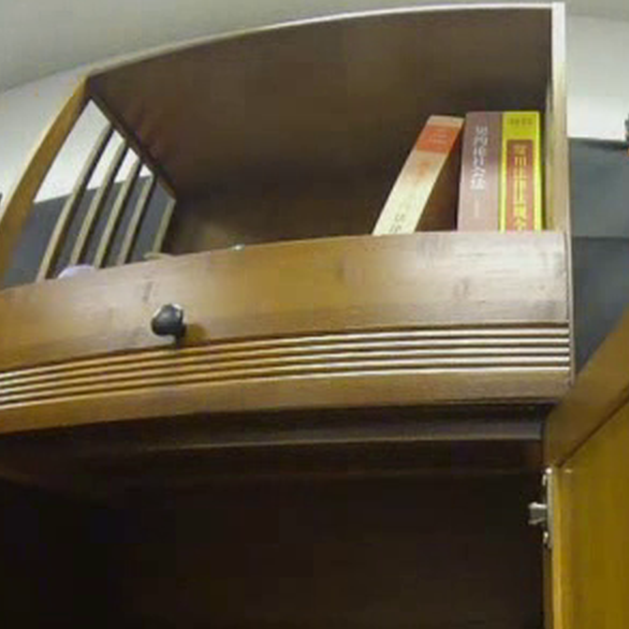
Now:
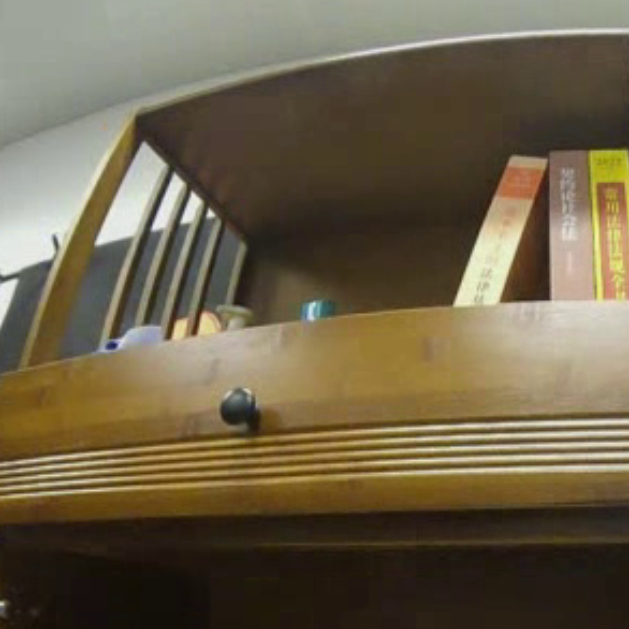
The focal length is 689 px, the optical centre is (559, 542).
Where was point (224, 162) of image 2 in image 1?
[162, 121]
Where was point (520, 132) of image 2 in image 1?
[443, 95]
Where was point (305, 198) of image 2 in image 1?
[235, 156]
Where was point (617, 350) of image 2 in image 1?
[511, 272]
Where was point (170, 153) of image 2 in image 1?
[114, 112]
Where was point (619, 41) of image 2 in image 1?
[541, 15]
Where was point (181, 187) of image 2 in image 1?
[119, 146]
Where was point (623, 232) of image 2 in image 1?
[528, 182]
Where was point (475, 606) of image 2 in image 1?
[379, 537]
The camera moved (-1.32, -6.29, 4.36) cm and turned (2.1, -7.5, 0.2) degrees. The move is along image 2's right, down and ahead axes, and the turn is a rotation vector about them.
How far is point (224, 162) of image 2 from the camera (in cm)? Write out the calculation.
Match in image 1: (162, 121)
Lens distortion: too large to triangulate
Depth ~ 72.6 cm
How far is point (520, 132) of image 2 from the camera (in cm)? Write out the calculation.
Match in image 1: (443, 95)
Lens distortion: too large to triangulate
Depth ~ 72.9 cm
